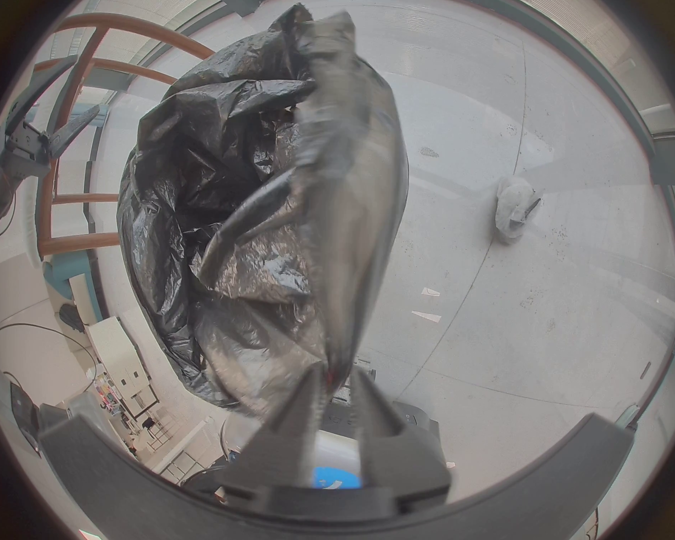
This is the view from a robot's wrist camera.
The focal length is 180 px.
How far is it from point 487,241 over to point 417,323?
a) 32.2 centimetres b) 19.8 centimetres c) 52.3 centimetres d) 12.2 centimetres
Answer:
b
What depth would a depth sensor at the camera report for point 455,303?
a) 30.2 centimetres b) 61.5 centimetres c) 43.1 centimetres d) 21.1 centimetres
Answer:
a
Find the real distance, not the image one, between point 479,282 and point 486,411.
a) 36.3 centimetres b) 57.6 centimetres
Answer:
a
